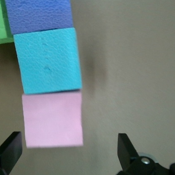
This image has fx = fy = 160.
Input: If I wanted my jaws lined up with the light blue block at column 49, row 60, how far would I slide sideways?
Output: 2.0 cm to the left or so.
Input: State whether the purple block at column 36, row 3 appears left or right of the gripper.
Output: Left, judging by the image.
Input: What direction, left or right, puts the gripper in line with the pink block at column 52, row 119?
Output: Left, that's it.
